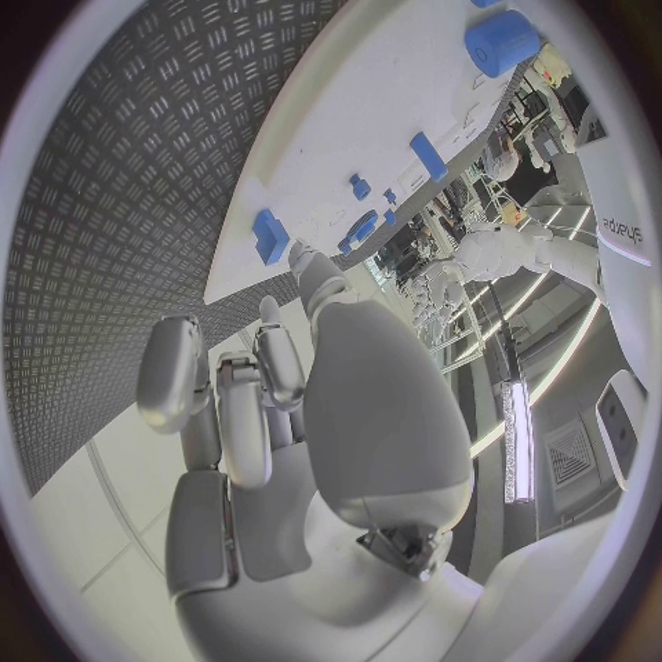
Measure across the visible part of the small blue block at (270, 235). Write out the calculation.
True size ≈ 1.9 cm
Edge pixels: (257, 242), (283, 229)
Size in the image = sqrt((283 - 257)^2 + (242 - 229)^2) = 29 px
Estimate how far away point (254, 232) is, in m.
0.117
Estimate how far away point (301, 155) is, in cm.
8.4
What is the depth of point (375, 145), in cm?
10.9
